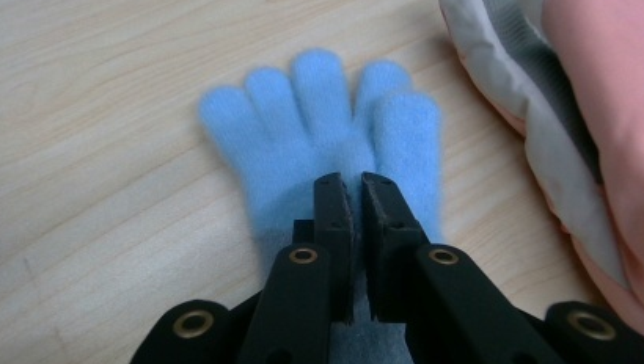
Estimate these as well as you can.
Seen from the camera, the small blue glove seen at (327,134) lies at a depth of 11 centimetres.
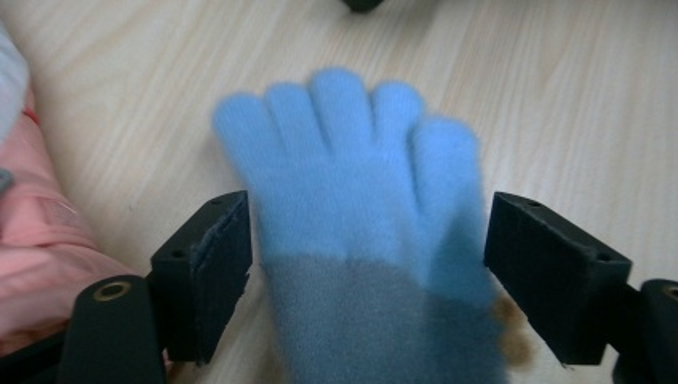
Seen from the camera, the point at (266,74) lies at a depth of 15 centimetres.
